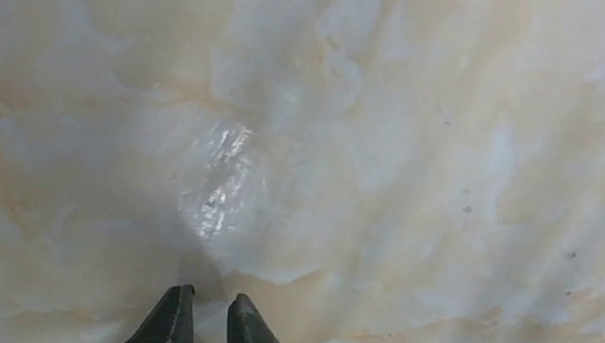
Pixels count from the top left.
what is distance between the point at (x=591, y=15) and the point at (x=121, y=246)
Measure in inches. 5.6
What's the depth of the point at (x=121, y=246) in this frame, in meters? 0.135
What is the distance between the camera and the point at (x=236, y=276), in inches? 6.0
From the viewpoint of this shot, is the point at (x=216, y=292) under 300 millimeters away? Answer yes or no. yes
